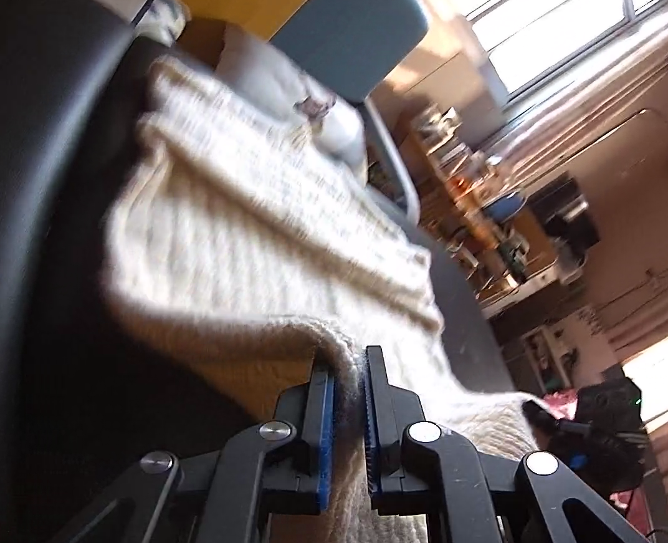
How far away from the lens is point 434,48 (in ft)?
4.244

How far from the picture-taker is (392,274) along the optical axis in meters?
0.475

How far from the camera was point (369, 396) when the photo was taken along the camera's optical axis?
9.9 centimetres

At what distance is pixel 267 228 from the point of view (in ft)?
1.137

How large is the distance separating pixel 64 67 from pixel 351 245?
1.188ft

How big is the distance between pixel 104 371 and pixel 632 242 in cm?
336.0

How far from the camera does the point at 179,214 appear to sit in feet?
0.878

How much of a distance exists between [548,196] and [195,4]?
93.02 inches

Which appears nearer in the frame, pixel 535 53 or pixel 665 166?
pixel 535 53

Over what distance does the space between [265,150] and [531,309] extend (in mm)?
2810

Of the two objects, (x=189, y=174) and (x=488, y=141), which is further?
(x=488, y=141)

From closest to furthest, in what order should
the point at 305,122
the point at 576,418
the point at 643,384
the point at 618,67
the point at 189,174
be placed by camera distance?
the point at 189,174 < the point at 576,418 < the point at 305,122 < the point at 618,67 < the point at 643,384

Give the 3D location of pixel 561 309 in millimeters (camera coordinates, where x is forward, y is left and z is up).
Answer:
(2635, -1779, -319)

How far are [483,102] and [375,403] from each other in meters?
1.825

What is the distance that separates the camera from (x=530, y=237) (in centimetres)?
218.1

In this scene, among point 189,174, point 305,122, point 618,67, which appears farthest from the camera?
point 618,67

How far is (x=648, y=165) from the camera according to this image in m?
2.055

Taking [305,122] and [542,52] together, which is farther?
[542,52]

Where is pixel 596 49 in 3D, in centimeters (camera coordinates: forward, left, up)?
(137.6, -134.0, 112.0)

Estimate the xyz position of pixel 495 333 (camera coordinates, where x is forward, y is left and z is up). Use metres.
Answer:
(2.753, -1.235, -0.486)

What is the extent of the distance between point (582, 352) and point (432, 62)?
7.770 feet

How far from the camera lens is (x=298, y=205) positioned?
15.21 inches

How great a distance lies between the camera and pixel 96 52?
0.290 m
